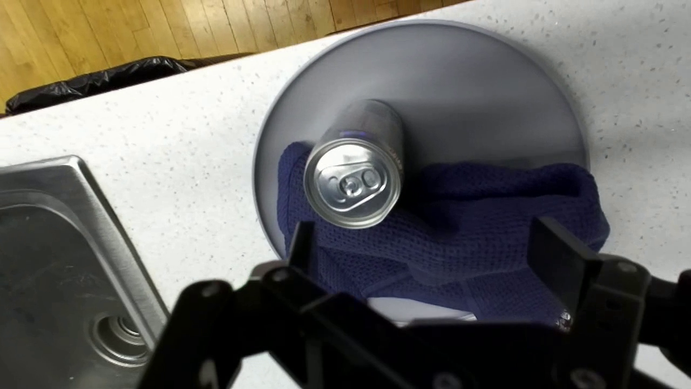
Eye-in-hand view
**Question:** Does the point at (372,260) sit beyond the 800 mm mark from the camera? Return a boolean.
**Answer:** False

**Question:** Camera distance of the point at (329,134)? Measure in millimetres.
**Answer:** Around 226 mm

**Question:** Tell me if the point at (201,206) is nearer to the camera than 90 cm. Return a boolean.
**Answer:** True

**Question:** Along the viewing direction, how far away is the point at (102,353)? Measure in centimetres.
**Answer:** Around 65.2 cm

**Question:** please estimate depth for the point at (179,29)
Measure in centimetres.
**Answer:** Around 113.9 cm

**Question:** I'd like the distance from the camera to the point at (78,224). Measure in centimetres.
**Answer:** Around 38.2 cm

